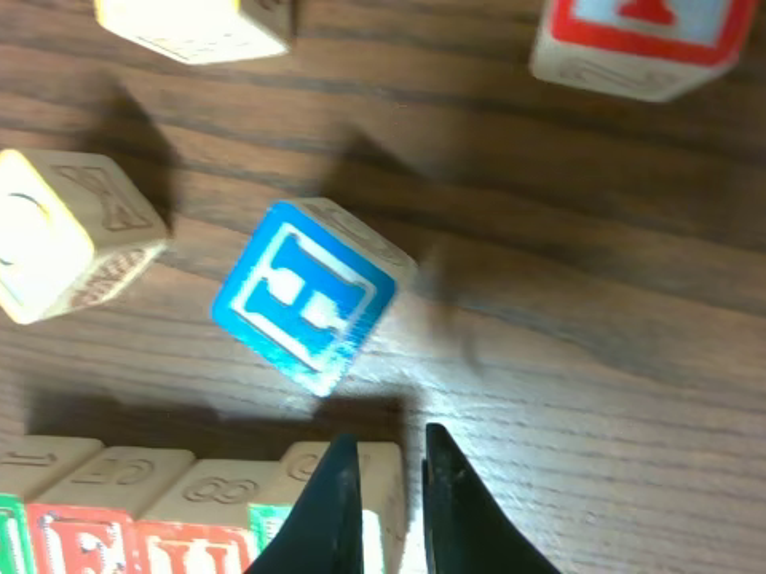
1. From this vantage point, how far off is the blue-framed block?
103 millimetres
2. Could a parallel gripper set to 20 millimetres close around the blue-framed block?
nope
